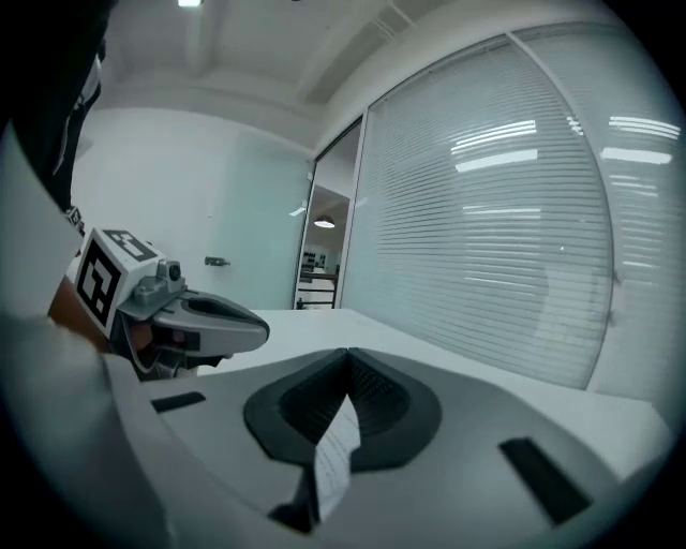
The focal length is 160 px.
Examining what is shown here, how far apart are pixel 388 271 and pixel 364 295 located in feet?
0.582

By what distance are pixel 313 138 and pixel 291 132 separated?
280 millimetres

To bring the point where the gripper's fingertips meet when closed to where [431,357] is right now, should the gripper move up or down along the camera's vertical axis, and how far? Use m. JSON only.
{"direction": "down", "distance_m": 0.185}

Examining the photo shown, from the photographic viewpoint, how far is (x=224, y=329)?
10.9 cm

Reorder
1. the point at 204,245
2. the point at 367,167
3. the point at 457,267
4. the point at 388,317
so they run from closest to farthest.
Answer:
the point at 457,267 → the point at 388,317 → the point at 367,167 → the point at 204,245

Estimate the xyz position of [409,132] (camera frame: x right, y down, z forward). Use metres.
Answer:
(0.318, -0.703, 0.639)

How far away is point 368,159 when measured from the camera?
0.876 m

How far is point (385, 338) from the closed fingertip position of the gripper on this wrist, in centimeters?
44.2

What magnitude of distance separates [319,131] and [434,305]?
225.0 centimetres

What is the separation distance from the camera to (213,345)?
0.103 m

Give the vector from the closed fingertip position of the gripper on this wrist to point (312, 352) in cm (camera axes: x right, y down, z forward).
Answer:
(-7.3, 13.5, 24.2)

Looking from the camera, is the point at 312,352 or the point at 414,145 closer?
the point at 312,352

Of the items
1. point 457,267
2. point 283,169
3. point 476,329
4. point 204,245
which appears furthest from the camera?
point 283,169

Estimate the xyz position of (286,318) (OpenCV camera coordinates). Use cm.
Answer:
(-21.1, 16.7, 53.3)

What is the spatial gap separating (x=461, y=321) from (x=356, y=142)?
5.285 ft

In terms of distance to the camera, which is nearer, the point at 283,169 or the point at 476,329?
the point at 476,329

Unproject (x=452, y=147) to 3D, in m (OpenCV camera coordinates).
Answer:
(0.414, -0.486, 0.474)

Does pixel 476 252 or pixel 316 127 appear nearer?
pixel 476 252

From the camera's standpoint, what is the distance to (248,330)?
0.405 ft

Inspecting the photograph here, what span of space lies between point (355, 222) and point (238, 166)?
52.00 inches

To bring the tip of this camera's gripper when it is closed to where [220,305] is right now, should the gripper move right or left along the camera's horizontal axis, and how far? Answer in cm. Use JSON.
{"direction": "left", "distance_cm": 13.0}

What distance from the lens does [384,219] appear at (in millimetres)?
742

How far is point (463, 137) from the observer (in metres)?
0.433

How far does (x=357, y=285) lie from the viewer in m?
0.840

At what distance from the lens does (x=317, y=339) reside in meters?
0.422

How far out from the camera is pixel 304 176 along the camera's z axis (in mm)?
1603

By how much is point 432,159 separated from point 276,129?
5.741ft
